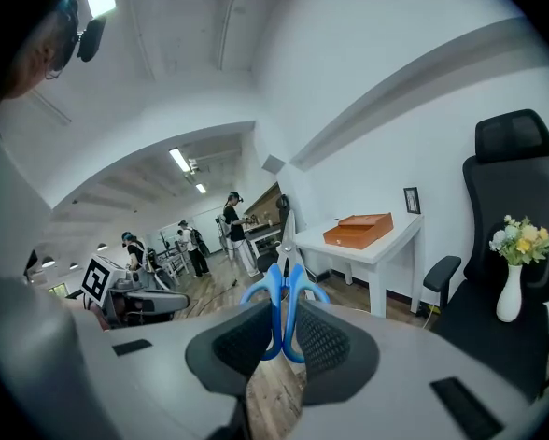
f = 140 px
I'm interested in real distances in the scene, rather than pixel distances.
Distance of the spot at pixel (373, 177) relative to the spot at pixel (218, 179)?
~6.159 m
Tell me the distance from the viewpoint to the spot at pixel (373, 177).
~1.037 m
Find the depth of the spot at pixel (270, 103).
~1.795 m
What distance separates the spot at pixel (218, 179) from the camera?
~6.006 m
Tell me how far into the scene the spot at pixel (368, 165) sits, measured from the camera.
~1.046 m
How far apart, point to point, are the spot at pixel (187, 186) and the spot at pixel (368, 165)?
~6.653 m
